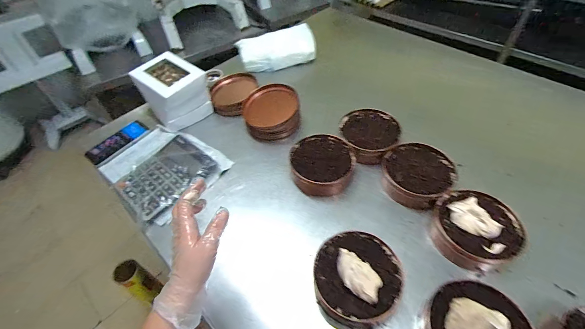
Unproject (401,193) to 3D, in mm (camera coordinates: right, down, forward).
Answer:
(239, 64, 634)

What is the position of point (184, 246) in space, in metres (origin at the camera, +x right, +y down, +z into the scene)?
(-0.134, 0.102, 0.360)

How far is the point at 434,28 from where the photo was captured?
2.157 meters

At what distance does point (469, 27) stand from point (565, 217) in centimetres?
192.9

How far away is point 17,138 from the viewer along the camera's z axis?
158.7 centimetres

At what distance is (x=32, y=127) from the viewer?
1643 millimetres

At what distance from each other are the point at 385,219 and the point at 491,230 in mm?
188

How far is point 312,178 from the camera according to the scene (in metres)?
0.667

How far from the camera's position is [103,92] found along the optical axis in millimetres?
1762

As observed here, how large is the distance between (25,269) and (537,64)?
287.7cm

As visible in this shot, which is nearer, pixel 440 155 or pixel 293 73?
pixel 440 155

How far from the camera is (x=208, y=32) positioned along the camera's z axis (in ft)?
6.576

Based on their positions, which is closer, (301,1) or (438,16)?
(438,16)

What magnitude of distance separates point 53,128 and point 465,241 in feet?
7.233

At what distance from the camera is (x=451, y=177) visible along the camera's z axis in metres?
0.619

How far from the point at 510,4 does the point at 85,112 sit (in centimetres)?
280.2

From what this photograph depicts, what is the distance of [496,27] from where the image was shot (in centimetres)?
193.2

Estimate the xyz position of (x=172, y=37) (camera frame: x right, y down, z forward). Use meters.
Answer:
(-0.756, -0.801, 1.831)

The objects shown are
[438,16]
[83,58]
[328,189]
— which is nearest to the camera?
[328,189]

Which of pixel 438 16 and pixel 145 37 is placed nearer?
pixel 145 37

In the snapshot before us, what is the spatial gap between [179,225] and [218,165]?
1.092ft

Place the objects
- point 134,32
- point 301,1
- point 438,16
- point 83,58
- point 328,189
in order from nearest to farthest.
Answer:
1. point 328,189
2. point 83,58
3. point 134,32
4. point 438,16
5. point 301,1

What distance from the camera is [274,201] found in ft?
2.109
